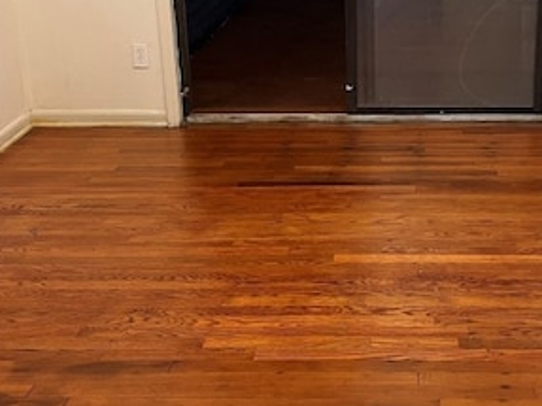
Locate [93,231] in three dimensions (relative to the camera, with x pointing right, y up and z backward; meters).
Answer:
(-0.62, -0.10, -3.22)

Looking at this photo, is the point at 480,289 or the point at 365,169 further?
the point at 365,169

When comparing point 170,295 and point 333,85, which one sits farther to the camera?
point 333,85

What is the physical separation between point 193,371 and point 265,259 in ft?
2.14

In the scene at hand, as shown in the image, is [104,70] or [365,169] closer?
[365,169]

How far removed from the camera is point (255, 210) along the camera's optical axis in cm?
330

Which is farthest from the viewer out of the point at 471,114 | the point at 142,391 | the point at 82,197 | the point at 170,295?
the point at 471,114

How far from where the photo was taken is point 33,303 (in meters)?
2.74

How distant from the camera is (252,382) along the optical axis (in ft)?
7.43

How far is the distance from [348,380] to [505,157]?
1.76 metres

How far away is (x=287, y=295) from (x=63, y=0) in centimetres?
222

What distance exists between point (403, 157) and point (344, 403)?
5.80 ft

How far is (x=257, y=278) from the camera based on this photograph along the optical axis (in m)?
2.79

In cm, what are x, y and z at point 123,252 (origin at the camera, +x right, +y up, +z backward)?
(-48, -16, -304)

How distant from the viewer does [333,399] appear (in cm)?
217

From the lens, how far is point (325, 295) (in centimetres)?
265

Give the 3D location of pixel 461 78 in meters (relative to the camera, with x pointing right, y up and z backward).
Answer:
(0.91, 0.59, -4.16)

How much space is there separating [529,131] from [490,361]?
1981mm

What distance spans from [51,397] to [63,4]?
245 cm

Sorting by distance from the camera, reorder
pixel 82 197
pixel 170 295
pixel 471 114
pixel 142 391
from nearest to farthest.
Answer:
pixel 142 391
pixel 170 295
pixel 82 197
pixel 471 114

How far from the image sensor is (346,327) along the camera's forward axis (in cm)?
247

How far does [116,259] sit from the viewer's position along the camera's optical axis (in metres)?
2.98

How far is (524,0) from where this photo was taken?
397 centimetres
